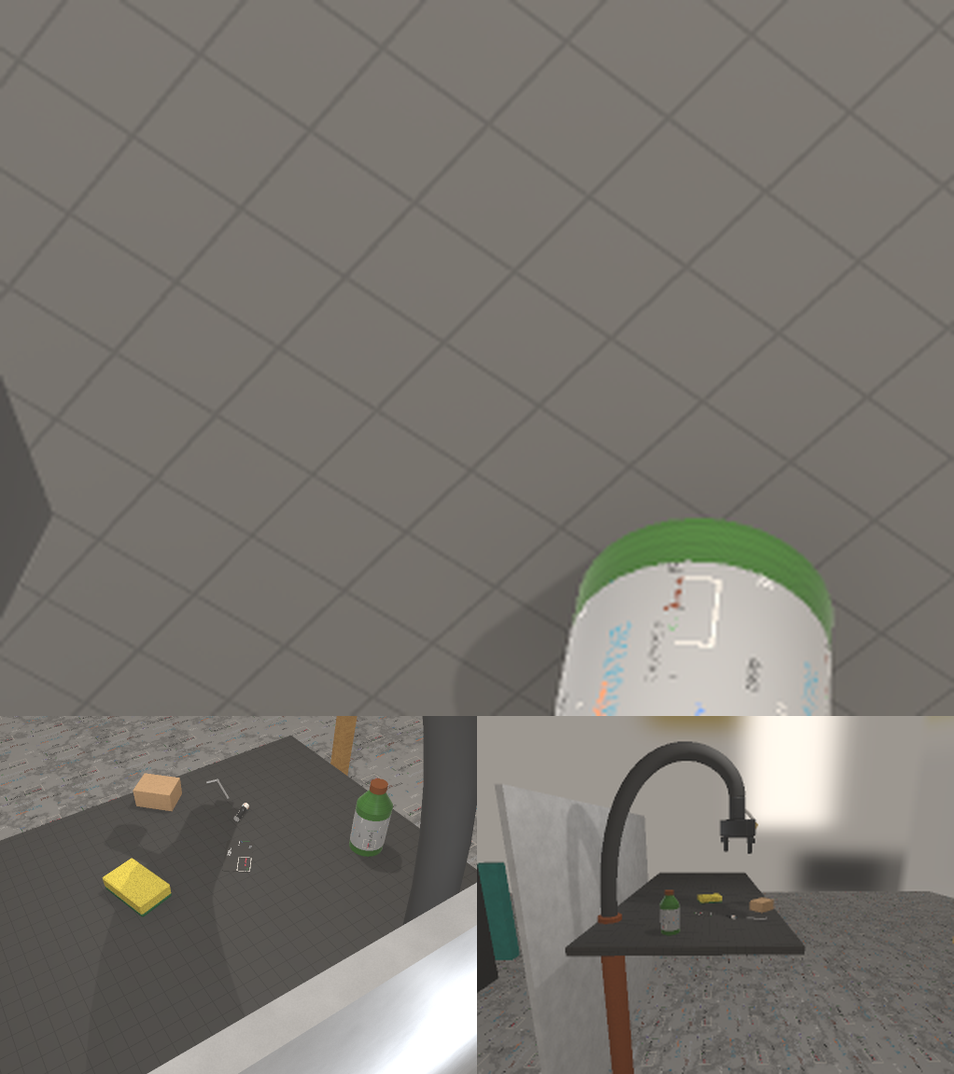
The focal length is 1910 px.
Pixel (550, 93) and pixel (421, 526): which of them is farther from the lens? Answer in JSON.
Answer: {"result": "pixel (421, 526)"}
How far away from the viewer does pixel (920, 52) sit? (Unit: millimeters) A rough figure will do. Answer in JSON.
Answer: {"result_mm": 381}
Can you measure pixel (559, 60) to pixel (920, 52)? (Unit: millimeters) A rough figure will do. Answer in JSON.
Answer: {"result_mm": 75}
